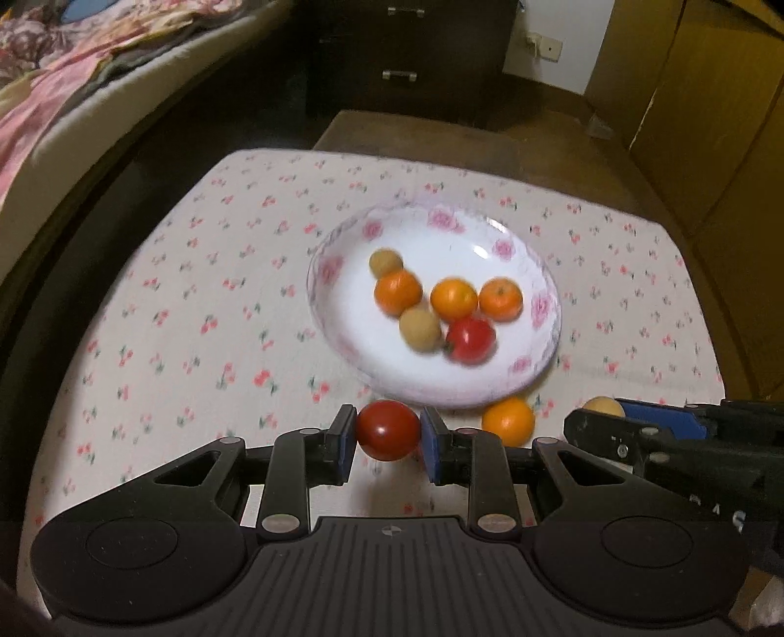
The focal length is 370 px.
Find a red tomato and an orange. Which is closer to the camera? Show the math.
Red tomato: pixel (387, 429), depth: about 14.0 cm
Orange: pixel (499, 297), depth: about 26.0 cm
Depths: 14.0 < 26.0
Closer: red tomato
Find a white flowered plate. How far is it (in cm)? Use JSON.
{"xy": [439, 242], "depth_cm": 31.1}
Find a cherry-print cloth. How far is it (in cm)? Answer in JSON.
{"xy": [202, 343], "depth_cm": 24.9}
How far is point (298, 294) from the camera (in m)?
0.282
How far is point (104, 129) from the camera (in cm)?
24.2
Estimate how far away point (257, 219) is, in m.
0.328
